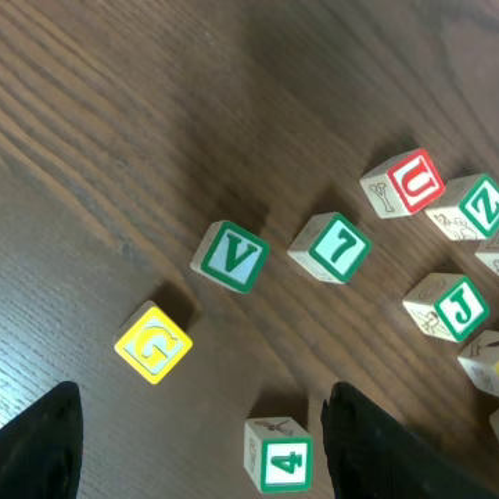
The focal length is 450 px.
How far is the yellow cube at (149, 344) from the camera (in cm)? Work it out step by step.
Actual size: about 3.0 cm
Endpoints: (130, 365), (171, 322)
Size in the image = sqrt((171 - 130)^2 + (365 - 322)^2) = 59 px
Distance from the camera = focal length * actual size / size in the image = 450 * 3.0 / 59 = 22.9 cm
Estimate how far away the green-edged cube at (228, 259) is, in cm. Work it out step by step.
Actual size: about 3.2 cm
Endpoints: (217, 283), (244, 229)
Size in the image = sqrt((244 - 217)^2 + (283 - 229)^2) = 60 px
Distance from the camera = focal length * actual size / size in the image = 450 * 3.2 / 60 = 24.0 cm
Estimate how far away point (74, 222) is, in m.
0.252
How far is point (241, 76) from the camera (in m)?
0.272
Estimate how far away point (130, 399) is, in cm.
25.9
